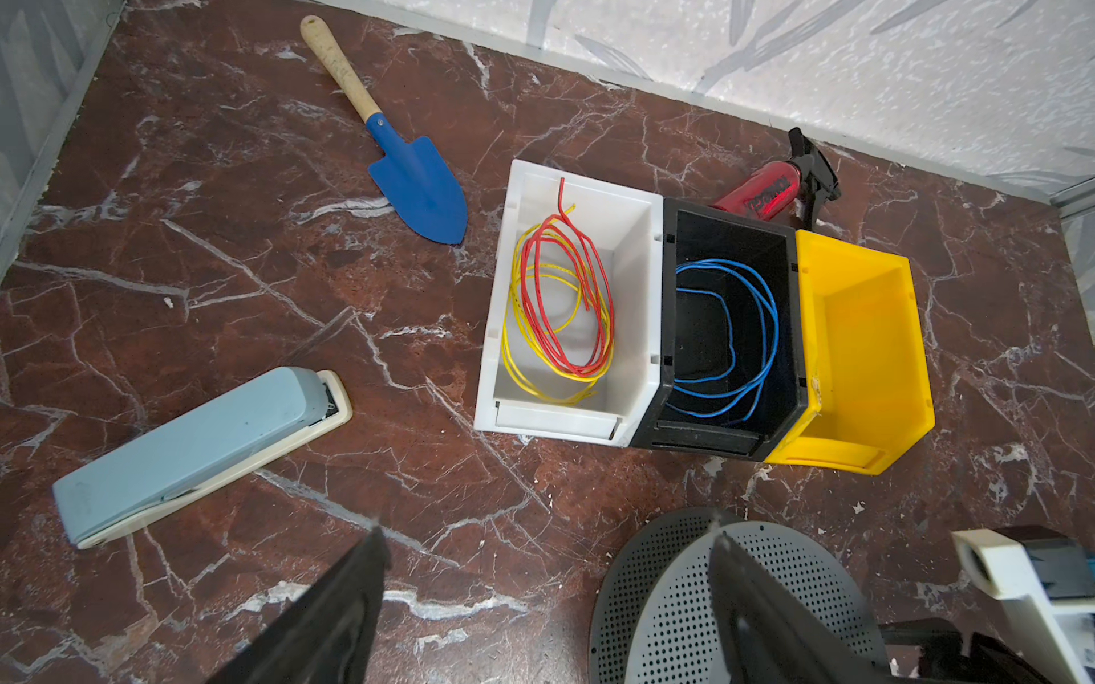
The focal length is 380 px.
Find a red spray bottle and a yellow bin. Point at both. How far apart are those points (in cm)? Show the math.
Red spray bottle: at (765, 190), depth ≈ 36.8 cm
Yellow bin: at (859, 355), depth ≈ 36.4 cm
Difference in the image plane ≈ 17.2 cm
Depth difference = 36.8 - 36.4 = 0.4 cm
Distance = sqrt(difference in the image plane^2 + depth difference^2) = sqrt(17.2^2 + 0.4^2) = 17.2 cm
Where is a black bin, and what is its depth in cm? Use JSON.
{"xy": [668, 297], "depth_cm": 27.9}
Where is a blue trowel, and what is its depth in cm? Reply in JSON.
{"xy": [415, 177], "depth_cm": 33.4}
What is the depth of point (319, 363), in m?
0.29
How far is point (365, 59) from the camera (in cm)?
36.0
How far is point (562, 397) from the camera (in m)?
0.32
